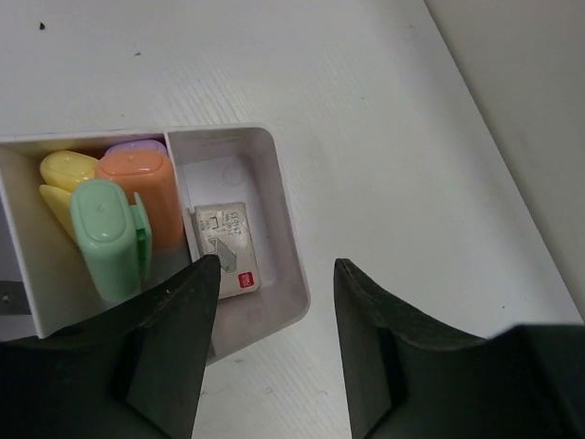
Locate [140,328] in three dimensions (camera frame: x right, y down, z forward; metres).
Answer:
(-0.032, 0.023, 0.077)

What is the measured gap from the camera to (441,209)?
0.28 m

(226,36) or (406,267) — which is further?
(406,267)

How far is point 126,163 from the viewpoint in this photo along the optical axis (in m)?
0.12

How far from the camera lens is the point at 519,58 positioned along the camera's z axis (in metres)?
0.23

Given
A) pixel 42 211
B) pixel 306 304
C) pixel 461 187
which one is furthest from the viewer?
pixel 461 187

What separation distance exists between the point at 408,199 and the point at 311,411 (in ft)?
0.54

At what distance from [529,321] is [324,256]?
0.18 metres

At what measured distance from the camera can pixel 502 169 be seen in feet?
0.94

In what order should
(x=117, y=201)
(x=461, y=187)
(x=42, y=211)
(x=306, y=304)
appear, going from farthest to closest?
(x=461, y=187), (x=306, y=304), (x=42, y=211), (x=117, y=201)

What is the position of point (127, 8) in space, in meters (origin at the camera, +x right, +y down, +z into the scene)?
(-0.100, -0.129, 0.223)

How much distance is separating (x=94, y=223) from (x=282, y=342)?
0.18m

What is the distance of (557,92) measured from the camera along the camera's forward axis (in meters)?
0.23

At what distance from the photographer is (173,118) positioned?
22.9 centimetres

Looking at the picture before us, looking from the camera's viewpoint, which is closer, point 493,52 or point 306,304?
point 306,304

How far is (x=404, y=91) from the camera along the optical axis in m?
0.27

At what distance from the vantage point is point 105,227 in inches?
3.79

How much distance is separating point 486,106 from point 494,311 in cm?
15.6

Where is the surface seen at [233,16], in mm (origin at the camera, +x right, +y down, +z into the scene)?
(-38, -131, 238)

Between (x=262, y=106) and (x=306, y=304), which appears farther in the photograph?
(x=262, y=106)

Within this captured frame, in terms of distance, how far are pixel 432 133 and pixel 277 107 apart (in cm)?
11.7

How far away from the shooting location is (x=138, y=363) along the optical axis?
75 millimetres

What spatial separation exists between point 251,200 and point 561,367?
8.48 inches
